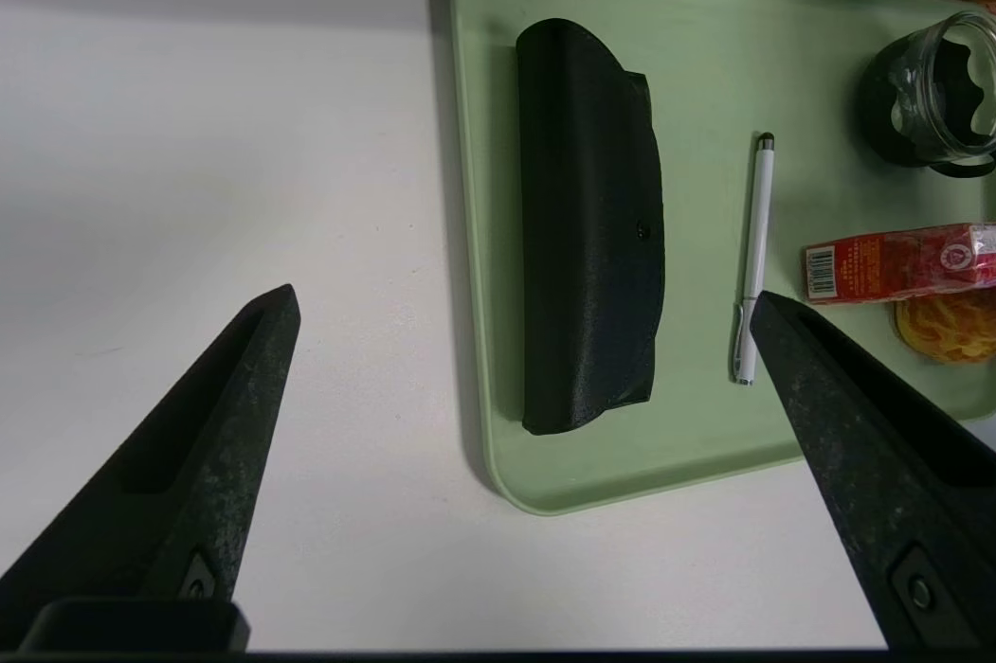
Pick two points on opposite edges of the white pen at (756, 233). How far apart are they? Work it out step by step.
True size ≈ 13.8 cm
Endpoints: (743, 383), (765, 132)
Apparent size = √((765 − 743)² + (383 − 132)²) = 252 px
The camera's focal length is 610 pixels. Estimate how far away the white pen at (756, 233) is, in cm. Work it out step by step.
Depth = focal length × true size ÷ apparent size = 610 × 13.8 ÷ 252 = 33.4 cm
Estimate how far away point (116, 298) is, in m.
0.23
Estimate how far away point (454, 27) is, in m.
0.27
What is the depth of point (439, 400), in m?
0.28
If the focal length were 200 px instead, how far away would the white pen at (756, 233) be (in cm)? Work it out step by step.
Depth = focal length × true size ÷ apparent size = 200 × 13.8 ÷ 252 = 11.0 cm
